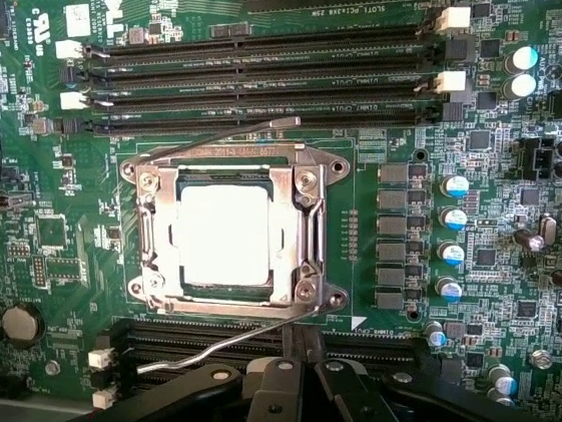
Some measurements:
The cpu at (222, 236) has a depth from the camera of 16.6 cm.
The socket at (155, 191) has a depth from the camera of 17.2 cm.
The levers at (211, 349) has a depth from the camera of 17.7 cm.
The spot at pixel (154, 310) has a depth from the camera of 18.4 cm.
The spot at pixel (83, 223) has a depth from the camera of 18.6 cm.
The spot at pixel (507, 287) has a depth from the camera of 15.8 cm.
